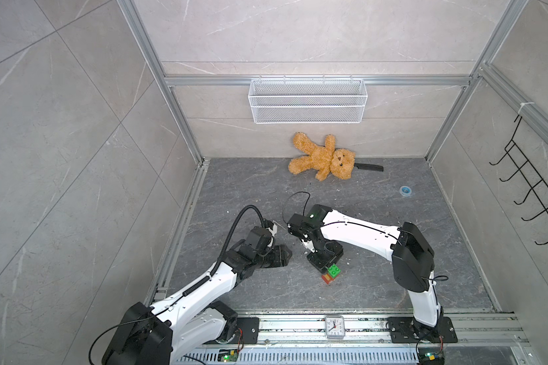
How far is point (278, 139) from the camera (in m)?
1.173
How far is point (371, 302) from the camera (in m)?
0.811
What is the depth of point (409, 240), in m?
0.543
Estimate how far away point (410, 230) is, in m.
0.507
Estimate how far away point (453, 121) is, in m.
1.073
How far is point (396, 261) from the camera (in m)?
0.480
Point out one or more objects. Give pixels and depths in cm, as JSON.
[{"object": "small white desk clock", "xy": [335, 327], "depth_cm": 74.5}, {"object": "brown teddy bear", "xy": [327, 161], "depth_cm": 113.6}, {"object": "black comb", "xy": [379, 168], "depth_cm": 119.9}, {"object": "blue tape roll", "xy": [405, 190], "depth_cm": 110.1}, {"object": "white wire mesh basket", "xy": [349, 102], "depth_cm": 90.7}]
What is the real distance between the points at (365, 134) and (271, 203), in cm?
55.0
